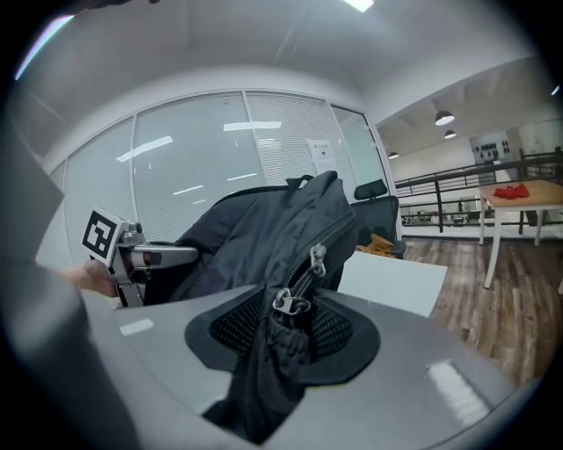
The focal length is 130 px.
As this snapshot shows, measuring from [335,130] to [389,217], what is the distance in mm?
1210

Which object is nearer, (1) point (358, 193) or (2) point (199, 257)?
(2) point (199, 257)

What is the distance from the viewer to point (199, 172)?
2.926 ft

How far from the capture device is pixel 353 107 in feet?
5.113

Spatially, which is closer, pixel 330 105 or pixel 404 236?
pixel 330 105

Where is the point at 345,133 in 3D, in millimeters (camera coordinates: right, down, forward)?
(833, -1199, 1499)

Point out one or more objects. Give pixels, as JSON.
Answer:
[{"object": "backpack", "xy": [264, 237]}]

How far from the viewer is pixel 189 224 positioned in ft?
2.849

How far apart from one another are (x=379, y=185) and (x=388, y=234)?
1.566 feet

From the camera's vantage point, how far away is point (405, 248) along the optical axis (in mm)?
619

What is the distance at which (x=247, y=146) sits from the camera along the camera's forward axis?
1.026 m

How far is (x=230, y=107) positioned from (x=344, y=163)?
1.352m

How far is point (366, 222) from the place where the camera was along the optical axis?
114.6 centimetres

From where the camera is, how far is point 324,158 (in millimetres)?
1297

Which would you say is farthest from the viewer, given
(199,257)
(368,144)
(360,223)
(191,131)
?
(368,144)

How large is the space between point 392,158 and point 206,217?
7.465 meters

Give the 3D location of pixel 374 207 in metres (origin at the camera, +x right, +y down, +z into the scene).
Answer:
(0.858, -0.133, 1.109)

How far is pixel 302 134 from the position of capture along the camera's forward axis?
4.016ft
